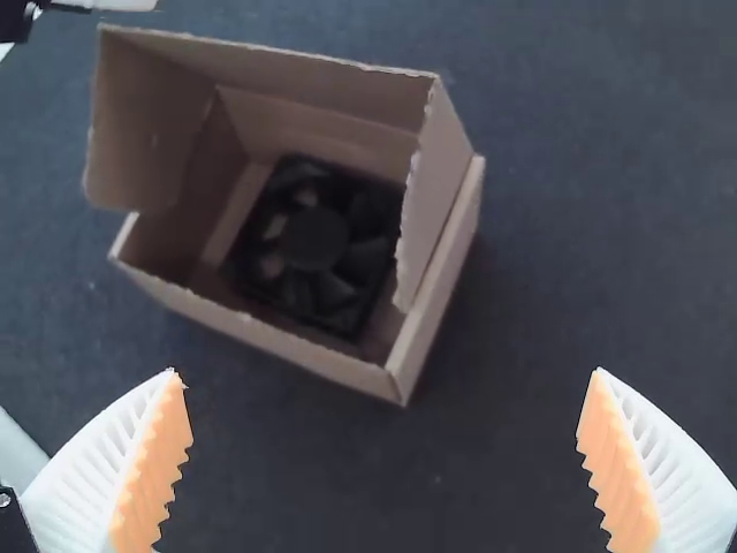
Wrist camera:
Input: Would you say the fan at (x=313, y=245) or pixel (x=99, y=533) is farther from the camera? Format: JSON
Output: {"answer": "fan at (x=313, y=245)"}
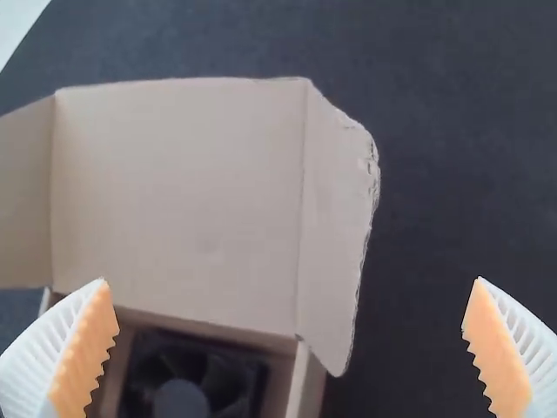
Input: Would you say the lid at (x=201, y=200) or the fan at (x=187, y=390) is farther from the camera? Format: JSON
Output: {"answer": "fan"}
